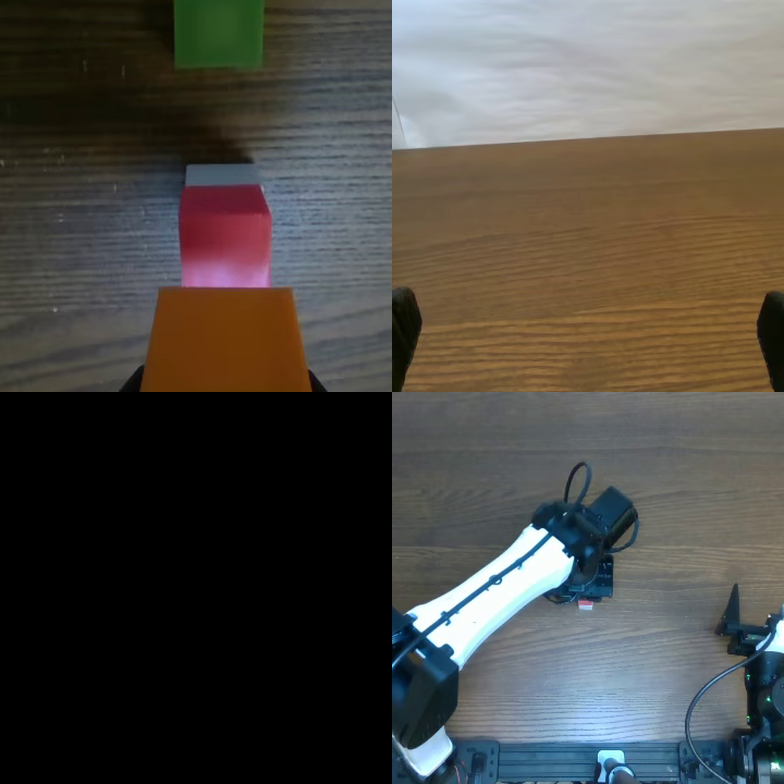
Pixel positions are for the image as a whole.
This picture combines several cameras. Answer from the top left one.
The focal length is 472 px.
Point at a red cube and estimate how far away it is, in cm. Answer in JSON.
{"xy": [227, 234], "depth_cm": 12.9}
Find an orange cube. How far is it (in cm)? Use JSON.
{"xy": [227, 382], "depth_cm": 7.4}
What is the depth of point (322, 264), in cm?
19.3
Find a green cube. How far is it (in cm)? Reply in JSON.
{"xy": [217, 15], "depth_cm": 13.1}
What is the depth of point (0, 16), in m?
0.153
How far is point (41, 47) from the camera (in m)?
0.157
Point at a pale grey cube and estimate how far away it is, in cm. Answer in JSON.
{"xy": [221, 176], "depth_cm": 16.5}
